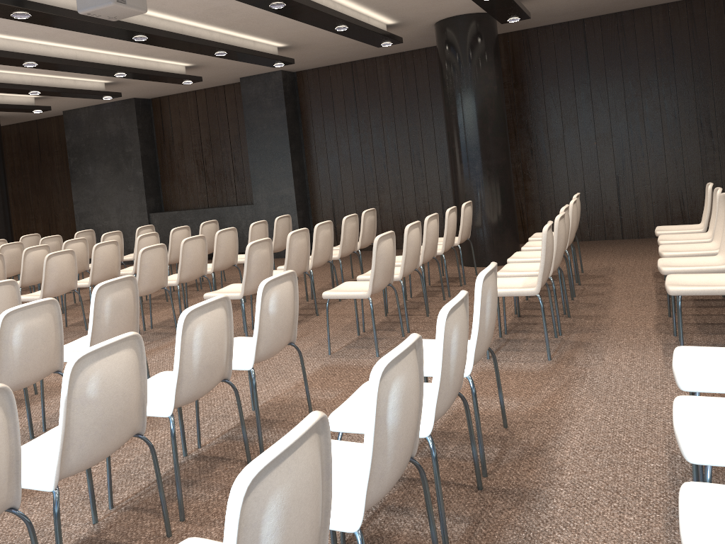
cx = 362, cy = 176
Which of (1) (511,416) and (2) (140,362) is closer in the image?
(2) (140,362)

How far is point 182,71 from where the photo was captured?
901 cm

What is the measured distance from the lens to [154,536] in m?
2.57

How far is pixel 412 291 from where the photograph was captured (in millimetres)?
6792

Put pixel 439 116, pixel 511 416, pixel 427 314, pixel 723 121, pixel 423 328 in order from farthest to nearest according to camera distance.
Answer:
pixel 439 116 → pixel 723 121 → pixel 427 314 → pixel 423 328 → pixel 511 416

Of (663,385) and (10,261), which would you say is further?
(10,261)

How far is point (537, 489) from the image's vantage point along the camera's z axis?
261cm

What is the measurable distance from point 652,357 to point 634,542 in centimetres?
203

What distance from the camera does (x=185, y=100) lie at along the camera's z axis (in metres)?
11.7

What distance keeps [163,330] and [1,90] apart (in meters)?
4.31

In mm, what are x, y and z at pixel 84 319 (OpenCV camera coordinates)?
(-2952, 1526, 6593)

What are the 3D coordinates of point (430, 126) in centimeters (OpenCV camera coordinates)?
(106, -78, 977)

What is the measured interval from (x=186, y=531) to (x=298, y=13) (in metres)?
4.47

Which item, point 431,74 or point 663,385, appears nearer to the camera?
point 663,385

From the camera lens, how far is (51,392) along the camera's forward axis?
4.63 m

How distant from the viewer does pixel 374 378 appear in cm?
170

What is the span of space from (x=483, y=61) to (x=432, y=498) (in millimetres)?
5899

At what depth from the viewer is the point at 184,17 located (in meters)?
6.43

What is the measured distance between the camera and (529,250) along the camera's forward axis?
19.5ft

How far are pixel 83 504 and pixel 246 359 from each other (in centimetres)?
97

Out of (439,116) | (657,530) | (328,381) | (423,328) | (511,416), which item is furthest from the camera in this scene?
(439,116)

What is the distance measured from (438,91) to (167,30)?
456cm

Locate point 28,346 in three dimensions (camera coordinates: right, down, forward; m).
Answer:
(-1.77, 0.90, 3.29)
